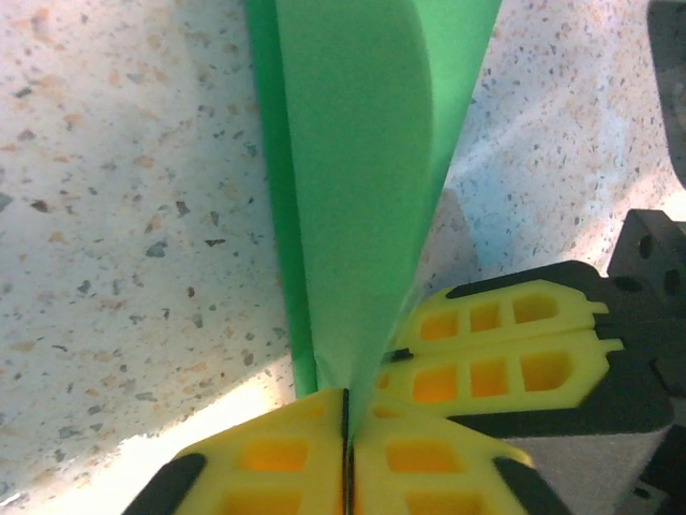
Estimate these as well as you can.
From the surface at column 612, row 141, how far is the surface at column 619, row 118?
Answer:
Close to 0.010 m.
From the surface at column 29, row 138, how far is the surface at column 570, row 209?
Answer:
Close to 0.175 m.
From the surface at column 642, row 485, how far is the surface at column 232, row 327?
Answer:
Close to 0.095 m.
Estimate depth: the surface at column 570, row 209.
Answer:
0.168 m or so.
